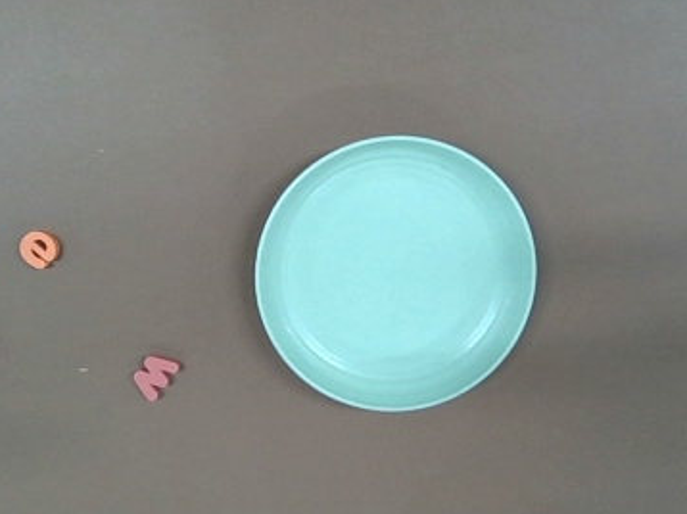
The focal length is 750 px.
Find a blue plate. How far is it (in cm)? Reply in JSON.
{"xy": [396, 252], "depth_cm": 54.0}
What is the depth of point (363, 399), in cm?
54.7
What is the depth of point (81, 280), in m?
0.54
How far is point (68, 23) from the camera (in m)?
0.50
